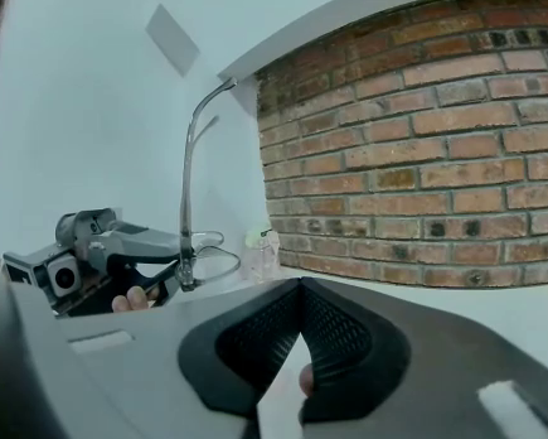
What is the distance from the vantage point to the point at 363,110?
0.382 m

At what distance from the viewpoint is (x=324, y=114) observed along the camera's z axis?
455mm

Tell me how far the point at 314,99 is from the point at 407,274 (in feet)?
1.766

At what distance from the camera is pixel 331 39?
0.376 meters

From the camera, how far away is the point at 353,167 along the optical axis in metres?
0.434

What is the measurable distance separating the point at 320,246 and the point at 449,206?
356 mm

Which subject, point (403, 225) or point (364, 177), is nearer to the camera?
point (403, 225)

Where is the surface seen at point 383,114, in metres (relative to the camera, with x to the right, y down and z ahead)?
(0.254, -0.244, 0.353)

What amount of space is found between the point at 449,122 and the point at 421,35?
0.763ft

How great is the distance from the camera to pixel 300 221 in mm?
585

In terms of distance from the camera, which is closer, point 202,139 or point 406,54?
point 406,54

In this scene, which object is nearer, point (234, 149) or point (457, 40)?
point (457, 40)

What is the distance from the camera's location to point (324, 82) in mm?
430

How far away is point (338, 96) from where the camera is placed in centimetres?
41.5

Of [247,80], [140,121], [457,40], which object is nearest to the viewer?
[457,40]

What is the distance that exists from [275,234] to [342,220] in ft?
0.594

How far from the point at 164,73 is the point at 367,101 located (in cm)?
61.5

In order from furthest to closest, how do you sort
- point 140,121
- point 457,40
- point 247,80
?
point 247,80 → point 140,121 → point 457,40

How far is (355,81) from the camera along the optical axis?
373 millimetres

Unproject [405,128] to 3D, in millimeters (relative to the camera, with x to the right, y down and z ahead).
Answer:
(292, -200, 329)

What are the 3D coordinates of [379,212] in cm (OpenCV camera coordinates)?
(25.4, -1.1, 41.4)

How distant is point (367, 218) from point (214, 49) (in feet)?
2.292

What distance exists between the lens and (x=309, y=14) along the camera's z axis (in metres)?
0.273
